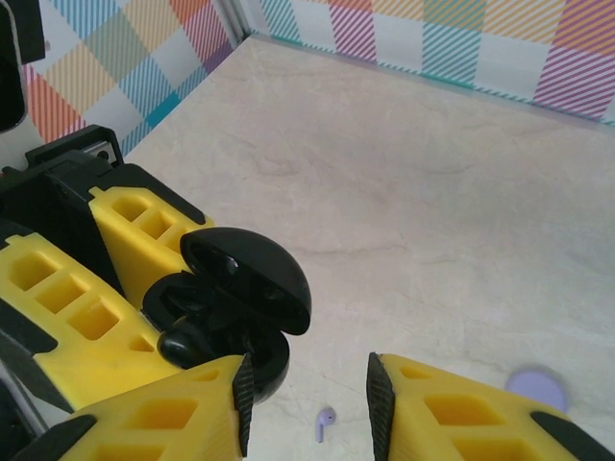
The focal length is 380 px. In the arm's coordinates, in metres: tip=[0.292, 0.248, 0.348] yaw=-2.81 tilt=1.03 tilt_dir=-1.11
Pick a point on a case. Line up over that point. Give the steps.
Case: pixel (235, 299)
Going straight down, the gripper lands at: (380, 443)
Offset right in the image ≈ -0.024 m
Offset up in the image ≈ 0.024 m
Image right, in the arm's axes = (cos(yaw), sin(yaw)) = (cos(-2.81), sin(-2.81)) = (-0.946, -0.326)
Image up, in the arm's axes = (-sin(yaw), cos(yaw)) = (0.326, -0.946)
Move = offset right · image right + offset up · image up = -0.024 · (-0.946, -0.326) + 0.024 · (0.326, -0.946) = (0.031, -0.015) m
New position = tip + move = (0.292, 0.248) + (0.031, -0.015) = (0.323, 0.233) m
Distance to move = √(0.031² + (-0.015)²) = 0.034 m
Already lined up (within 0.02 m)? 0.034 ≥ 0.02, so no
